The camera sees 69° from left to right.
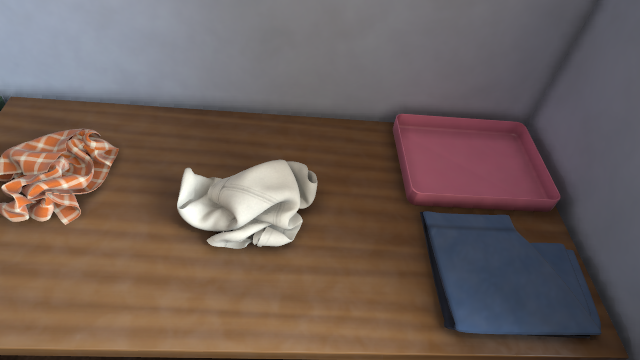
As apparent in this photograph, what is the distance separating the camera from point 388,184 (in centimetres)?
106.8

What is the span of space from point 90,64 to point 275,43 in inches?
17.16

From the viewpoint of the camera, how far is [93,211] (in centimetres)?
92.6

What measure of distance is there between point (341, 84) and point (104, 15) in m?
0.548

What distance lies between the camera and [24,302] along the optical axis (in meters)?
0.785

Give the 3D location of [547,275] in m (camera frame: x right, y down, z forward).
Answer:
(0.446, 0.187, 0.909)

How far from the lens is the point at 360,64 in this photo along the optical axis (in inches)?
43.39

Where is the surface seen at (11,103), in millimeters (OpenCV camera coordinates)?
(-738, -183, 1110)

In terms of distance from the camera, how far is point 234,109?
119.0 cm

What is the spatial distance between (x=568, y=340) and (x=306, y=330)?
18.98 inches

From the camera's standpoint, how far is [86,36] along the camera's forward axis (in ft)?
3.371

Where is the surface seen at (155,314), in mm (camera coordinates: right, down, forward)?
(-282, 231, 796)

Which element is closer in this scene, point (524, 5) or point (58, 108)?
point (524, 5)

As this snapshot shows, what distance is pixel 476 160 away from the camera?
3.783 ft

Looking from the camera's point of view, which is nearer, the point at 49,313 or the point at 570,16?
the point at 49,313

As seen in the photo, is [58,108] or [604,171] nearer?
[604,171]

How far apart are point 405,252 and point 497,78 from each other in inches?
20.37

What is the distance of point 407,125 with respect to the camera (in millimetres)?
1207

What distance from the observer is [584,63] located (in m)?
1.033

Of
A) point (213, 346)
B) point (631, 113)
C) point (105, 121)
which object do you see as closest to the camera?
point (213, 346)

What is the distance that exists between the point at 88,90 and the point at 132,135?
0.179m

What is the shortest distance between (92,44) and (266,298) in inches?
27.34

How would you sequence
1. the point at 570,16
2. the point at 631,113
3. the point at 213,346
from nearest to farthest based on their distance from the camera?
1. the point at 213,346
2. the point at 631,113
3. the point at 570,16
